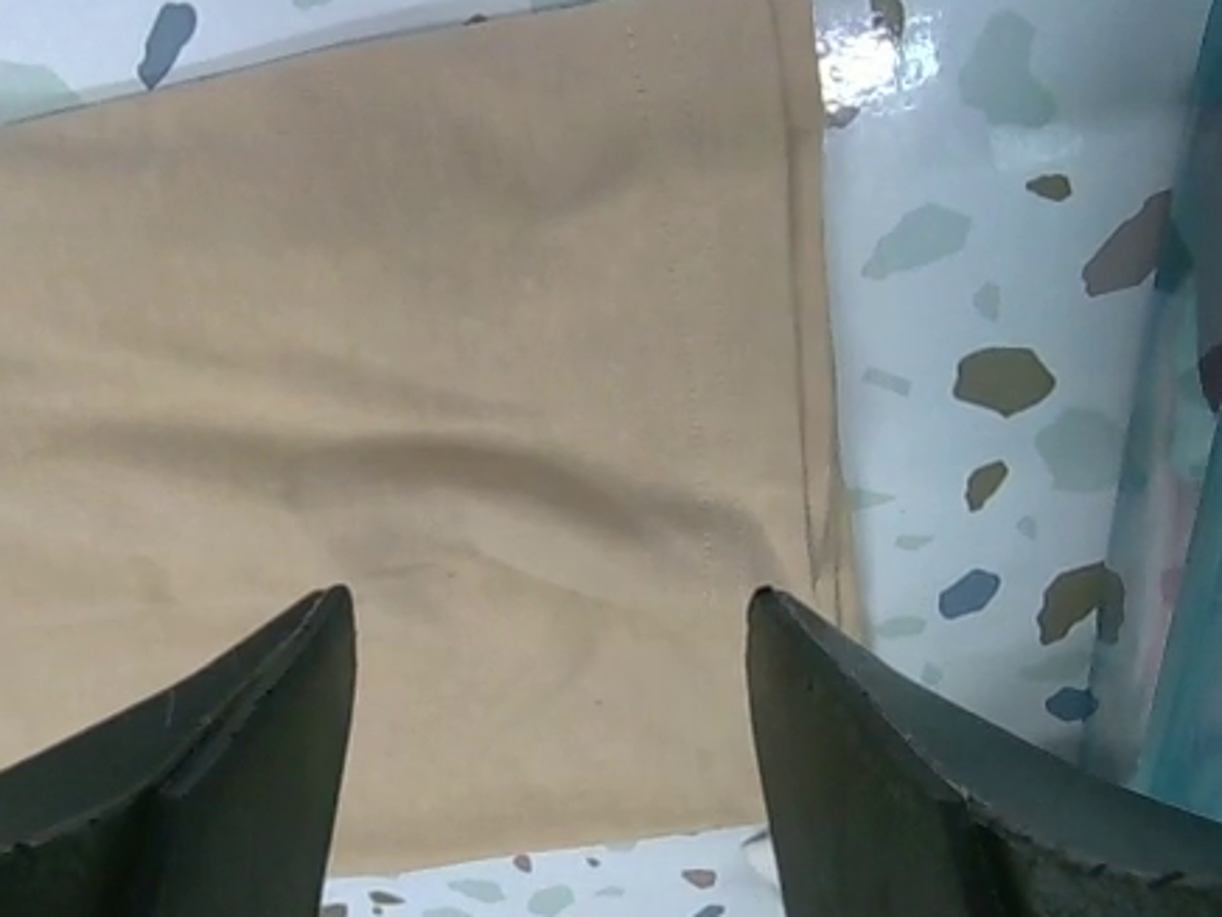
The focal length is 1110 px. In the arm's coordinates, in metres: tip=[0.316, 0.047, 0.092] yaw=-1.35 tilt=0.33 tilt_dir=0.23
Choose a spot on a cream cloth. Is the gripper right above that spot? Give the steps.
Cream cloth: pixel (438, 323)
Spot straight below the gripper: (552, 350)
Gap right in the picture ~ -0.022 m
Gap up in the picture ~ 0.006 m
Picture right, in the arm's axes = (cos(yaw), sin(yaw)) = (cos(-1.35), sin(-1.35)) = (0.219, -0.976)
Picture up, in the arm's axes = (-sin(yaw), cos(yaw)) = (0.976, 0.219)
Move = gap right * picture right + gap up * picture up = -0.022 * (0.219, -0.976) + 0.006 * (0.976, 0.219) = (0.001, 0.023) m
Goal = tip + move = (0.316, 0.047) + (0.001, 0.023) = (0.317, 0.070) m
Distance to move = sqrt(0.001**2 + 0.023**2) = 0.023 m
Lined up (within 0.02 m)? 0.023 >= 0.02, so no
